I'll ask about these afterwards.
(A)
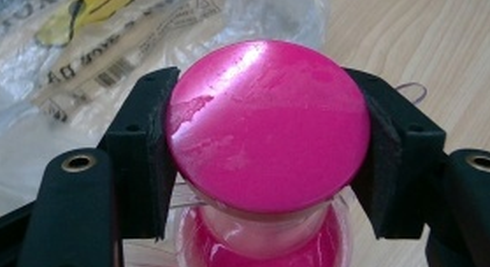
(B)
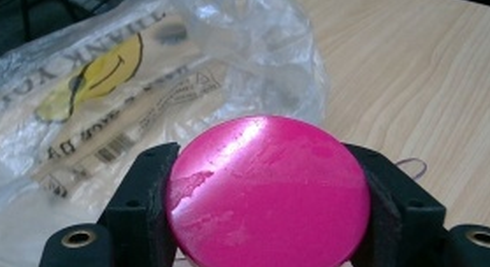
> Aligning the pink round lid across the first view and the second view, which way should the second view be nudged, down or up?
Up.
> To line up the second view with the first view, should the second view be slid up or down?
Up.
